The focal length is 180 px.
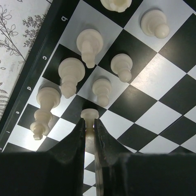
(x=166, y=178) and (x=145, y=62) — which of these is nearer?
(x=166, y=178)

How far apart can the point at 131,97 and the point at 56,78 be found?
2.54 inches

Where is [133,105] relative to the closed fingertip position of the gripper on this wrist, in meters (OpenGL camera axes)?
(0.037, 0.013, -0.009)

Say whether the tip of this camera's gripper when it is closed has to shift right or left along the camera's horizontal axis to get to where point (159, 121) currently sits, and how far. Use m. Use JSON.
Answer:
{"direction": "right", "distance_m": 0.065}

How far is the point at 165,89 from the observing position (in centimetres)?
14.8

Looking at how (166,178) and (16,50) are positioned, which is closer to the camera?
(166,178)

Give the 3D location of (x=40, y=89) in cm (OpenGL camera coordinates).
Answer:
(-4.7, 0.7, -14.4)

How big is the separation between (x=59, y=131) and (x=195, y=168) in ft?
0.51

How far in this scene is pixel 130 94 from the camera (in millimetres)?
150

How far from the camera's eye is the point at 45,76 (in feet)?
0.45

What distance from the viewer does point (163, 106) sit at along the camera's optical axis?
15.9cm

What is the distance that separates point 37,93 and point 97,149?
3.44 inches

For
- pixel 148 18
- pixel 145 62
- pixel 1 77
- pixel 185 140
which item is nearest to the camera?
pixel 148 18

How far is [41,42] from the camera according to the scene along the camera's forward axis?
0.405 ft

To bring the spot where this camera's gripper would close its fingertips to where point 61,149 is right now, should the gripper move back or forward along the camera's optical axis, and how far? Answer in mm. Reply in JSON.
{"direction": "back", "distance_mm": 70}

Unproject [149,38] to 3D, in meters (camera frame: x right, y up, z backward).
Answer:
(0.035, 0.041, -0.123)

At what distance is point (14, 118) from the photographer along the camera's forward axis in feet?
0.54

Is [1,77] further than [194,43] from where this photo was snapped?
Yes

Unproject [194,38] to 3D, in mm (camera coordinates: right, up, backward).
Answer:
(67, 41, -124)

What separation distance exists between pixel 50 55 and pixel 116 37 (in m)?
0.05

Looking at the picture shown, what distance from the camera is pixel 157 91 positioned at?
0.15 metres

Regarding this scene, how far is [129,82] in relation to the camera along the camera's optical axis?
5.63 inches

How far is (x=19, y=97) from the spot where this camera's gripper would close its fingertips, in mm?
65

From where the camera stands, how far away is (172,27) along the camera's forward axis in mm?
119

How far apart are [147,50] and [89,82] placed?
0.05m

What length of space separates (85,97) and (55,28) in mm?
59

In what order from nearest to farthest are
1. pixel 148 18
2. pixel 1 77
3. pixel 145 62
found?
1. pixel 148 18
2. pixel 145 62
3. pixel 1 77
